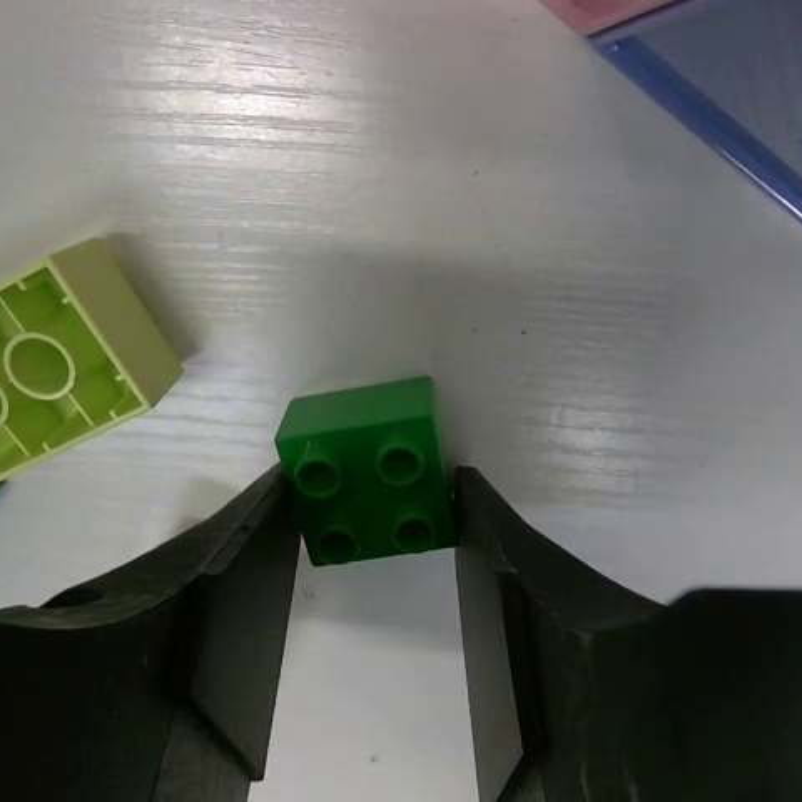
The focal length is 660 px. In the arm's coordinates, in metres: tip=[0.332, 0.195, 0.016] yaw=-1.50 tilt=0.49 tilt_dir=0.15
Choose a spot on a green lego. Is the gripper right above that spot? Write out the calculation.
Green lego: at (360, 451)
Going straight down, the gripper lands at: (376, 480)
Gap right in the image ≈ -0.001 m
Gap up in the image ≈ 0.016 m
Image right, in the arm's axes = (cos(yaw), sin(yaw)) = (cos(-1.50), sin(-1.50)) = (0.071, -0.997)
Image up, in the arm's axes = (-sin(yaw), cos(yaw)) = (0.997, 0.071)
Move = gap right × image right + gap up × image up = -0.001 × (0.071, -0.997) + 0.016 × (0.997, 0.071) = (0.016, 0.002) m
Goal = tip + move = (0.332, 0.195) + (0.016, 0.002) = (0.348, 0.197) m
Length of the move = √(0.016² + 0.002²) = 0.016 m
Lined up (within 0.02 m)? 0.016 < 0.02, so yes
